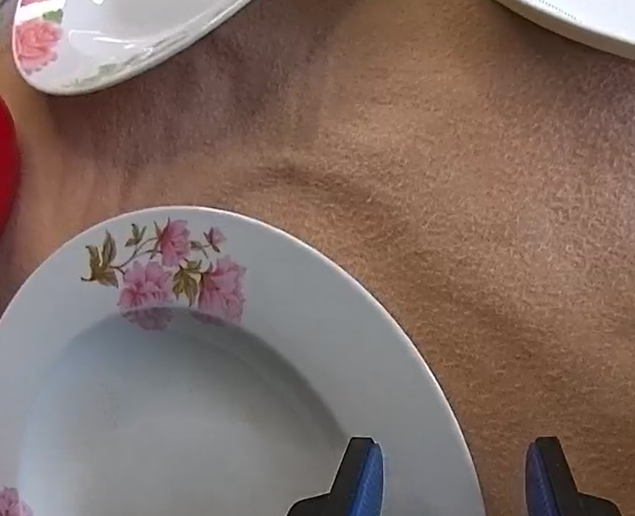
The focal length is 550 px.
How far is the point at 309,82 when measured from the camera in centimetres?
19.2

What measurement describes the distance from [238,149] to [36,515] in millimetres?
158

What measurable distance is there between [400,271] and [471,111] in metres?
0.058

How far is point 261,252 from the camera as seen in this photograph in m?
0.157

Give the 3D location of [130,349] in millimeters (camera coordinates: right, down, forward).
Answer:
(-66, 30, 182)

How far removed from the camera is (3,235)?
0.780 feet

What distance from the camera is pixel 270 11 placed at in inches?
8.15

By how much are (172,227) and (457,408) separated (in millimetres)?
103

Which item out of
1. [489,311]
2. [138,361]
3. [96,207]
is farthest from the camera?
[96,207]

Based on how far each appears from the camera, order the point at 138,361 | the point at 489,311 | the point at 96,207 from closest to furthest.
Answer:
1. the point at 489,311
2. the point at 138,361
3. the point at 96,207

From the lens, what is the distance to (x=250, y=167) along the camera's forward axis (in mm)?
194

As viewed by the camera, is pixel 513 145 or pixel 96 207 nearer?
pixel 513 145

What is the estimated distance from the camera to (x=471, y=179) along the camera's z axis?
165 mm

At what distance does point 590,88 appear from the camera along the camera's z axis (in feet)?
0.525

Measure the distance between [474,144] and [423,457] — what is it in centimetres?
9.7

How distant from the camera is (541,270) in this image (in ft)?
0.497

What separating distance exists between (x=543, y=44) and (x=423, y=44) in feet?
0.137

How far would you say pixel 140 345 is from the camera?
0.592ft

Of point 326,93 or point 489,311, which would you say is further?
point 326,93

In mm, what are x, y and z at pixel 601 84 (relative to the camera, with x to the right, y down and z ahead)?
(91, -61, 159)

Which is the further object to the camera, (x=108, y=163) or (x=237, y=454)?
(x=108, y=163)

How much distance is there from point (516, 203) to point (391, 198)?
0.128 ft

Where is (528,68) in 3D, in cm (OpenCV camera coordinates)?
(6.8, -6.6, 16.8)
